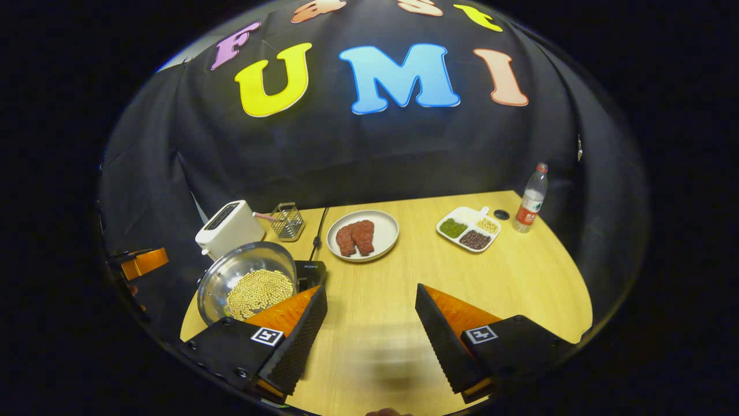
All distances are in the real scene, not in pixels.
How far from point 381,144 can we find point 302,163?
294 mm

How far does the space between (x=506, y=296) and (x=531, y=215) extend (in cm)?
25.8

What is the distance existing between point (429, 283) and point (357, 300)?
0.536ft

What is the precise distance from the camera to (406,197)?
68.4 cm

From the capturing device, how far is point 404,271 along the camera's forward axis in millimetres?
412

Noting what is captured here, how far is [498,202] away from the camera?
567 mm

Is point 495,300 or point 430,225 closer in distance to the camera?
point 495,300

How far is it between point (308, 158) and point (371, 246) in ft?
1.359

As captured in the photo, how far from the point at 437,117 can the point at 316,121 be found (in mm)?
398

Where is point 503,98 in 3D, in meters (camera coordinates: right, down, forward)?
(0.479, -0.470, 0.417)

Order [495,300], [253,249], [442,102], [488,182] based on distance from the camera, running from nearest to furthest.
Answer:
[495,300]
[253,249]
[442,102]
[488,182]

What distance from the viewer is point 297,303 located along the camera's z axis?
0.113 meters

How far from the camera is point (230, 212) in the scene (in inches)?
19.22

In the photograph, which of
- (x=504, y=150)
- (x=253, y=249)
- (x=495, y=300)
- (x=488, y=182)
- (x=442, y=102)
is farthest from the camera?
(x=488, y=182)

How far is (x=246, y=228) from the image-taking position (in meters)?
0.512

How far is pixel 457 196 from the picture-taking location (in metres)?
0.649

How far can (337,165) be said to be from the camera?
2.057 feet

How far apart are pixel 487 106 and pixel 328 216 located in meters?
0.747

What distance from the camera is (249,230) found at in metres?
0.525

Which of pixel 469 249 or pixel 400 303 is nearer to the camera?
pixel 400 303

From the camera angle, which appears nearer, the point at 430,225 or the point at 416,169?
the point at 430,225

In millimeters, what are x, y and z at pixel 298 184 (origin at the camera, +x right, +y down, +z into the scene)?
(-282, -124, 677)

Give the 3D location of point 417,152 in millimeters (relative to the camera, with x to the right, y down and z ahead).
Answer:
(155, -228, 584)
